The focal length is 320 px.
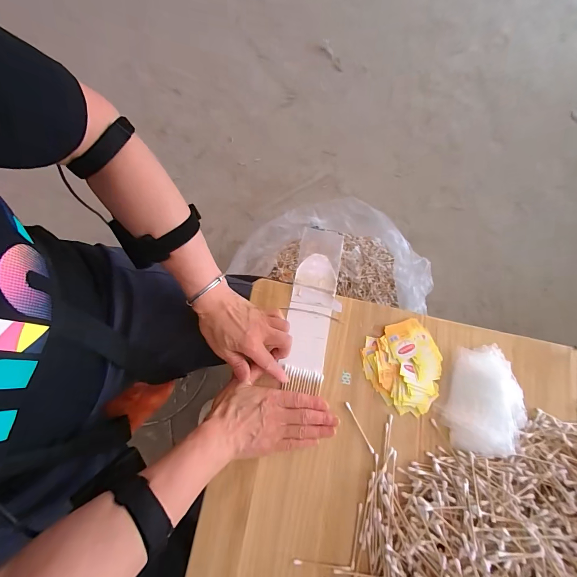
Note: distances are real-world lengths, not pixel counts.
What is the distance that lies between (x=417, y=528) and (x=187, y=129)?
1.312m

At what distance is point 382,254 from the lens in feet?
3.111

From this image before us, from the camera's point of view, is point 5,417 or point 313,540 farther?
point 313,540

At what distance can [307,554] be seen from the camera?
1.285ft

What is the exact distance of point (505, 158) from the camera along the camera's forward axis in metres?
1.279

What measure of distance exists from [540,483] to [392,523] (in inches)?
7.92

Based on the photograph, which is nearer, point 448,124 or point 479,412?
point 479,412

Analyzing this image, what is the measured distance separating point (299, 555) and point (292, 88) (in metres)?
1.447

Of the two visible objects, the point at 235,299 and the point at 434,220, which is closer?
the point at 235,299

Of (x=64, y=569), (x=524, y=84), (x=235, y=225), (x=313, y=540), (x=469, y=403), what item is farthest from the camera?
(x=524, y=84)

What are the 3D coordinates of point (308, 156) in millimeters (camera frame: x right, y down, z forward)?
(72, -496, 1156)

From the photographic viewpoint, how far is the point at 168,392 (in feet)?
1.585

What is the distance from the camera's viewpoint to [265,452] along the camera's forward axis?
0.399 meters

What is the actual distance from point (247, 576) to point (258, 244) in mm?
671

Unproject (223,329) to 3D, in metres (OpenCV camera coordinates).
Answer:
(-0.081, 0.048, 0.387)

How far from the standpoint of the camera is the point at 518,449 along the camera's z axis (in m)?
0.442

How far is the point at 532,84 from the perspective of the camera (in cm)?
140.5

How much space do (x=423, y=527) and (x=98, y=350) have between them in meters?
0.427

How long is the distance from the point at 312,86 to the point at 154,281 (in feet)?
3.934

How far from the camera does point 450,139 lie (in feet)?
4.160

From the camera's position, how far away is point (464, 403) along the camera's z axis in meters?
0.441

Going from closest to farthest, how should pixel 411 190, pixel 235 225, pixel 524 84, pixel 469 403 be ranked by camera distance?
1. pixel 469 403
2. pixel 235 225
3. pixel 411 190
4. pixel 524 84

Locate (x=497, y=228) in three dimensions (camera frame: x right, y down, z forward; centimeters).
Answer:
(74.2, -21.8, 114.2)
